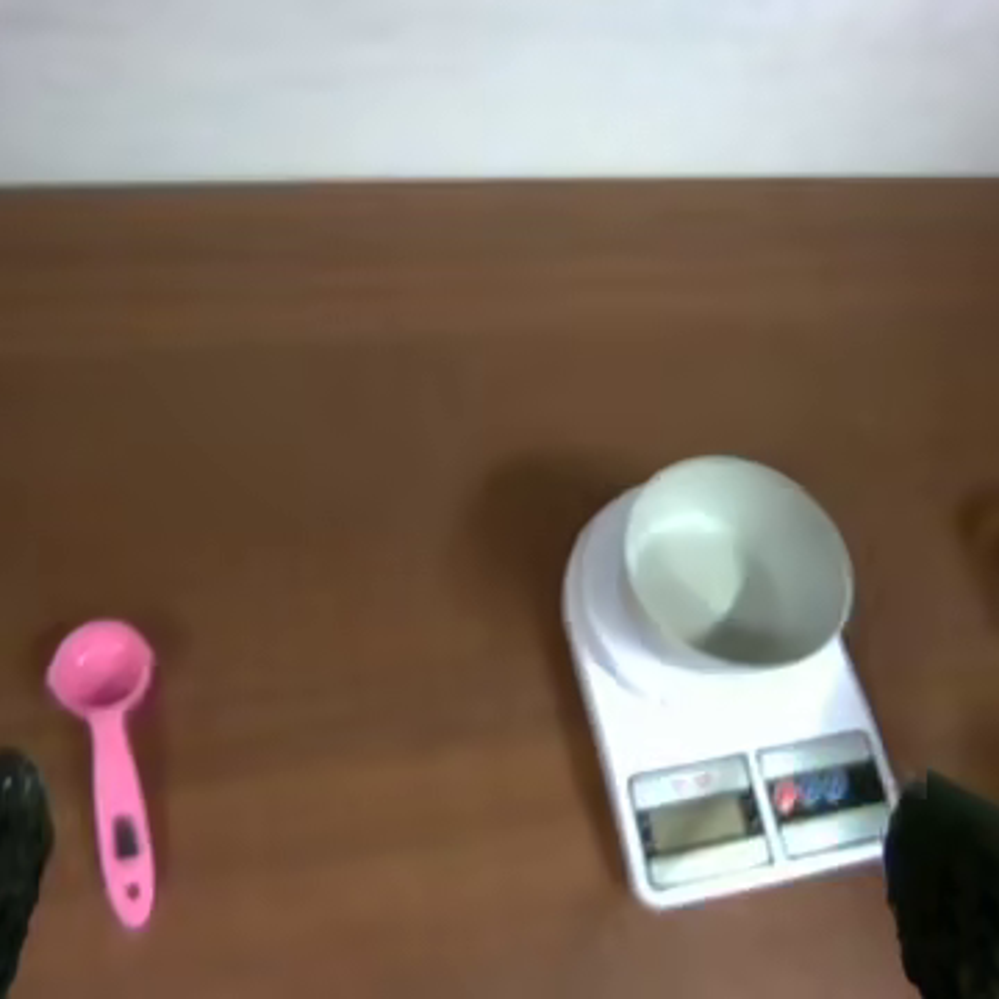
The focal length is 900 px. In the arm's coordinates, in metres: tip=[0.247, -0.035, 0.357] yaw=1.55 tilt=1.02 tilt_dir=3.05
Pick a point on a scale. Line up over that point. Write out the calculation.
Scale: at (750, 786)
Where the gripper would land: below the image
Gap right in the image ≈ 0.185 m
Gap up in the image ≈ 0.103 m
Image right, in the arm's axes = (cos(yaw), sin(yaw)) = (cos(1.55), sin(1.55)) = (0.021, 1.000)
Image up, in the arm's axes = (-sin(yaw), cos(yaw)) = (-1.000, 0.021)
Move = gap right · image right + gap up · image up = 0.185 · (0.021, 1.000) + 0.103 · (-1.000, 0.021) = (-0.099, 0.187) m
Target = tip + move = (0.247, -0.035) + (-0.099, 0.187) = (0.148, 0.152) m
Distance to move = √((-0.099)² + 0.187²) = 0.212 m
Already lined up (within 0.02 m)? 0.212 ≥ 0.02, so no
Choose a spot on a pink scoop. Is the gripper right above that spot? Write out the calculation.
Pink scoop: at (98, 678)
Where the gripper would land: below the image
Gap right in the image ≈ -0.152 m
Gap up in the image ≈ 0.143 m
Image right, in the arm's axes = (cos(yaw), sin(yaw)) = (cos(1.55), sin(1.55)) = (0.021, 1.000)
Image up, in the arm's axes = (-sin(yaw), cos(yaw)) = (-1.000, 0.021)
Move = gap right · image right + gap up · image up = -0.152 · (0.021, 1.000) + 0.143 · (-1.000, 0.021) = (-0.146, -0.149) m
Target = tip + move = (0.247, -0.035) + (-0.146, -0.149) = (0.101, -0.184) m
Distance to move = √((-0.146)² + (-0.149)²) = 0.209 m
Lined up (within 0.02 m)? 0.209 ≥ 0.02, so no
